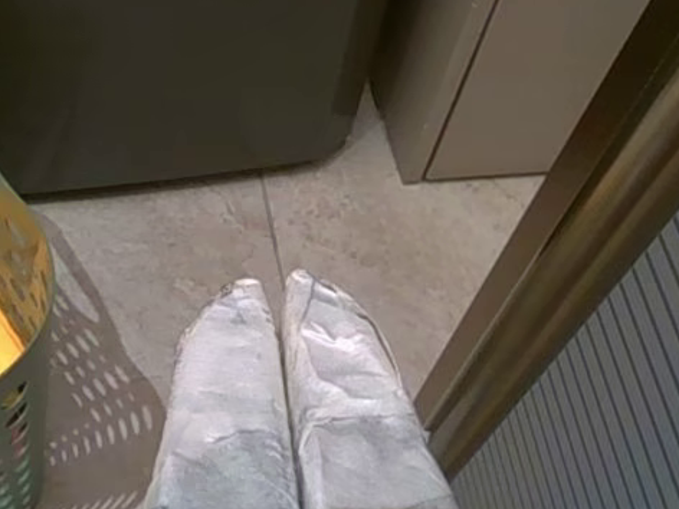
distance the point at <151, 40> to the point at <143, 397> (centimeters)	28
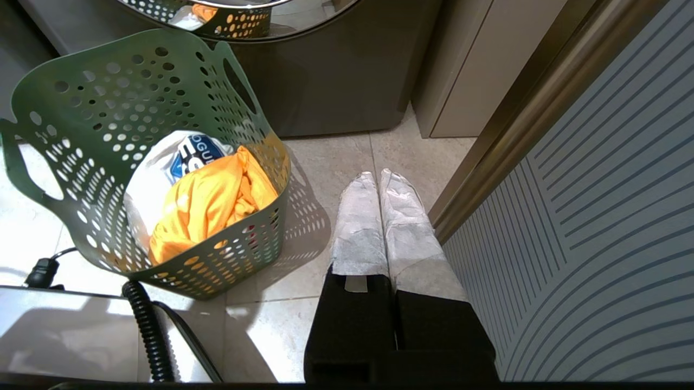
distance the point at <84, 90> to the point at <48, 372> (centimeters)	42
